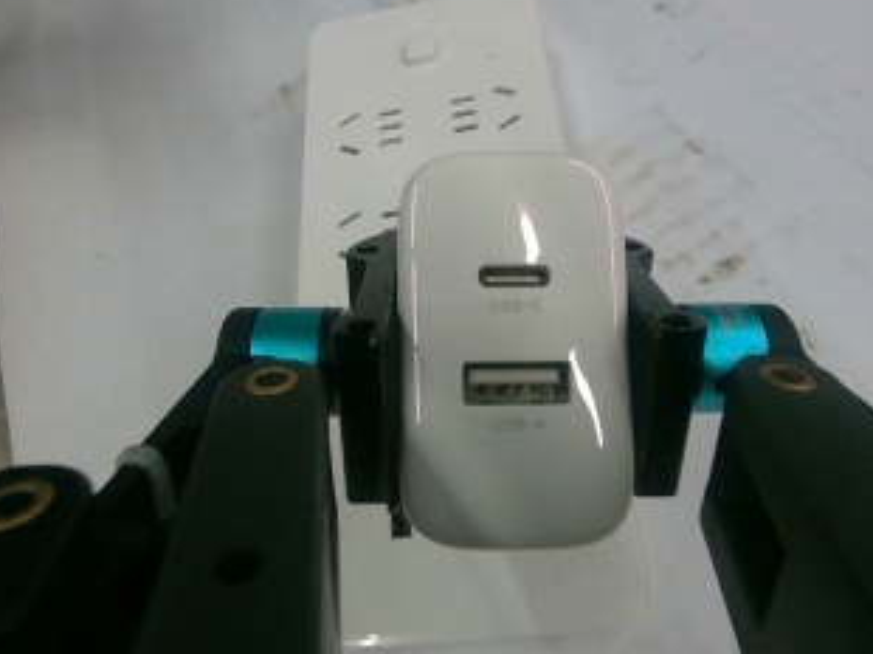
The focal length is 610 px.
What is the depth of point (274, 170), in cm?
24.7
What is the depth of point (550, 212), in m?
0.095
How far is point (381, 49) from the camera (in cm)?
22.3
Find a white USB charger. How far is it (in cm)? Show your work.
Location: (511, 359)
Opposite edges: (512, 156), (517, 547)
Size in the image = √((517 − 512)² + (547 − 156)²) = 391 px
Real size ≈ 6.0 cm
Depth = focal length × real size / size in the image = 610 × 6.0 / 391 = 9.4 cm
